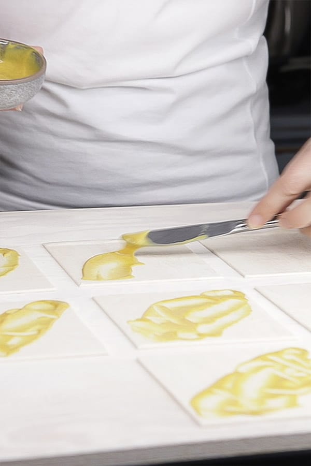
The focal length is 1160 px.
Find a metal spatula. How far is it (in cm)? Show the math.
Pixel: (203, 231)
Edges: (146, 238), (278, 221)
Size in pixels = sqrt((278 - 146)**2 + (238 - 221)**2) = 133 px
Real size ~ 13.5 cm
Distance from the camera = focal length * real size / size in pixels = 1160 * 13.5 / 133 = 117.7 cm
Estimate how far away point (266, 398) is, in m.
0.904
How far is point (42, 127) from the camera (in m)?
1.400
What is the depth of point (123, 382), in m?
0.913
